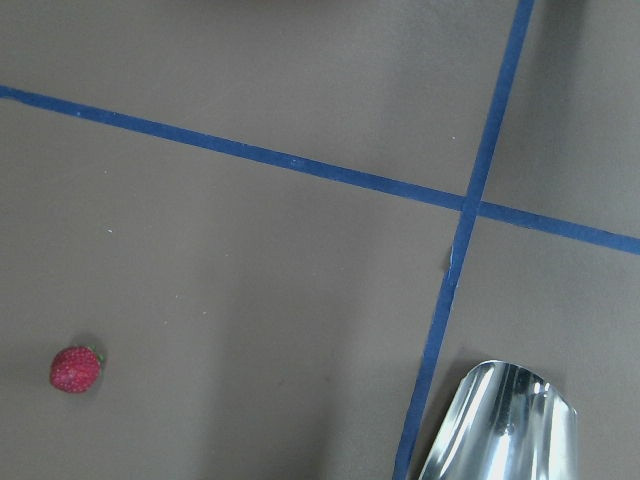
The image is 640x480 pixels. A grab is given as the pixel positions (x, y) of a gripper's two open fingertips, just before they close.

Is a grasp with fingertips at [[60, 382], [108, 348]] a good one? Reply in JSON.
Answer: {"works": true}

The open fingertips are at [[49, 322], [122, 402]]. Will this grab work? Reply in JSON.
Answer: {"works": true}

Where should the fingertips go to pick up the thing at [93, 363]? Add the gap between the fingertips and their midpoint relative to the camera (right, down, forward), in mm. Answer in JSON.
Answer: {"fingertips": [[72, 314], [94, 418]], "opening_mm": 74, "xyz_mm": [-167, 90, 324]}

